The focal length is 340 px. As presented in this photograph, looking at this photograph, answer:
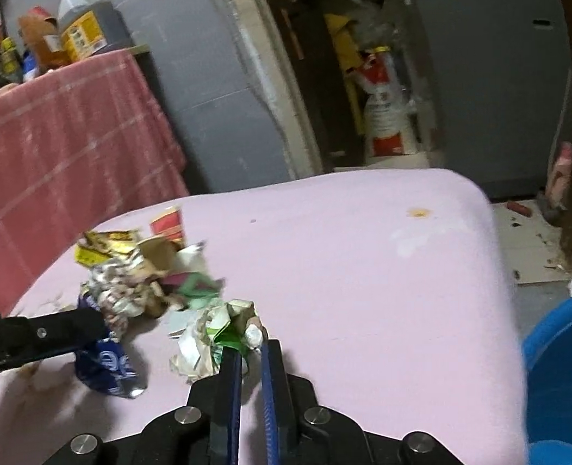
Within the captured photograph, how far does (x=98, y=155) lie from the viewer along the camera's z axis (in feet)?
1.528

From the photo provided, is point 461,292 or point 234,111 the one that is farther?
point 234,111

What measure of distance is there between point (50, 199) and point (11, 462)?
0.372 meters

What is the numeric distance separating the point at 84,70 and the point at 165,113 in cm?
25.2

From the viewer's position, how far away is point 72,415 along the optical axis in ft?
0.442

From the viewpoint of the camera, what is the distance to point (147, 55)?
60.1cm

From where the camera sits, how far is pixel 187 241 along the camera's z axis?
28.6 cm

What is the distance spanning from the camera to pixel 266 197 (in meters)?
0.310

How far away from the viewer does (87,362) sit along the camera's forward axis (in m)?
0.144

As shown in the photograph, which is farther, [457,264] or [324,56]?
[324,56]

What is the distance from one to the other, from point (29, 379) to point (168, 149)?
0.534m

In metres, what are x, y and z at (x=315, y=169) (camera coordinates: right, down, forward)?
(0.066, -0.137, 0.725)

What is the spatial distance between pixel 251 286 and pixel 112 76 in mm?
511

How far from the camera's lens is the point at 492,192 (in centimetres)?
97.0

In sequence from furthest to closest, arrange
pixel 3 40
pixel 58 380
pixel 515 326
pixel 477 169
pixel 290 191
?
pixel 477 169
pixel 3 40
pixel 290 191
pixel 58 380
pixel 515 326

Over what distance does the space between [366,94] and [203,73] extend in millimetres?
1012

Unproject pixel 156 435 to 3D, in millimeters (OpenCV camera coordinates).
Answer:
(-27, 44, 59)

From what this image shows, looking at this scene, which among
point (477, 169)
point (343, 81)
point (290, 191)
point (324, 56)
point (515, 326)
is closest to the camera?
point (515, 326)

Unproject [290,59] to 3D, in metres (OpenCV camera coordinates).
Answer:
(0.018, -0.360, 0.629)

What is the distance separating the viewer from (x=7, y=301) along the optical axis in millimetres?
306

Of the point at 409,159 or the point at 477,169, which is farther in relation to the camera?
the point at 409,159

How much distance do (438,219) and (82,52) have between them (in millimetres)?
714

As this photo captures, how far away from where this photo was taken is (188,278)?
203 millimetres
